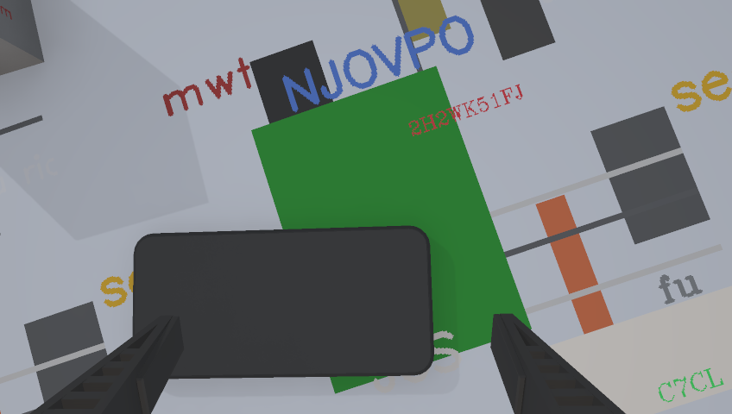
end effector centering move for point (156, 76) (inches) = left: 4 / up: 2
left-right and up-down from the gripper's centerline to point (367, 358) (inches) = right: 0 / down: 3
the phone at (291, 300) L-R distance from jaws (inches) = left: 1
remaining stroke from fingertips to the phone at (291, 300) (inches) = 4
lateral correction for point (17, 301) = left
